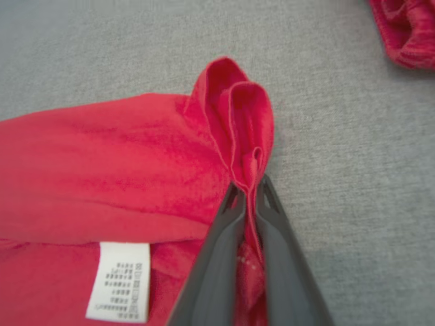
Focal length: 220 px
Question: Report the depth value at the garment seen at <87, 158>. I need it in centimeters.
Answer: 12.7 centimeters or so.

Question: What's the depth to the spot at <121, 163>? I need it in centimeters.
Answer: Its depth is about 12.0 centimeters.

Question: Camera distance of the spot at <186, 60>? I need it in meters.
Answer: About 0.149 meters from the camera.

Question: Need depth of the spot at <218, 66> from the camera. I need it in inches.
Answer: It's roughly 3.8 inches from the lens.

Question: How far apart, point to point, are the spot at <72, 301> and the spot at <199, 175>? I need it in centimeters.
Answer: Roughly 7.7 centimeters in a straight line.

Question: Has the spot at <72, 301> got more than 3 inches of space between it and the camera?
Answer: Yes.

